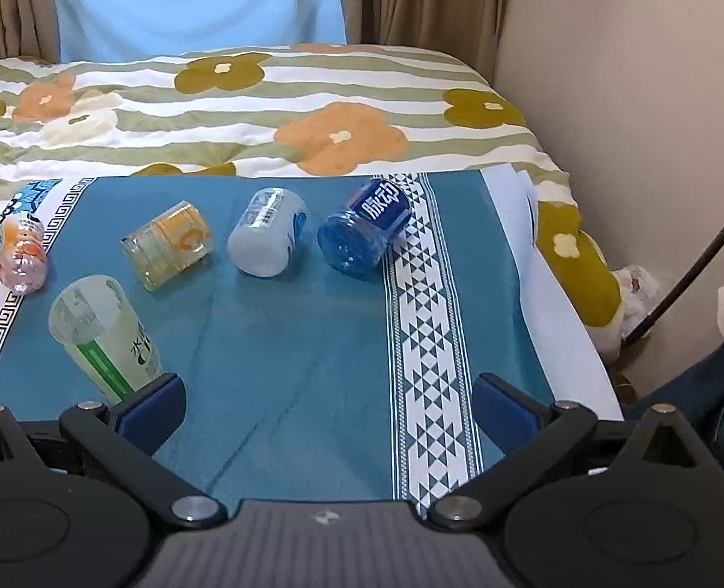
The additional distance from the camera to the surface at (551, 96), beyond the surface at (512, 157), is 0.254 metres.
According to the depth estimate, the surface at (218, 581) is 0.043 metres from the camera.
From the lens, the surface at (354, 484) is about 0.320 metres away.
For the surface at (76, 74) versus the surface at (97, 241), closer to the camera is the surface at (97, 241).
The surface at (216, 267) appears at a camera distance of 0.447 metres.
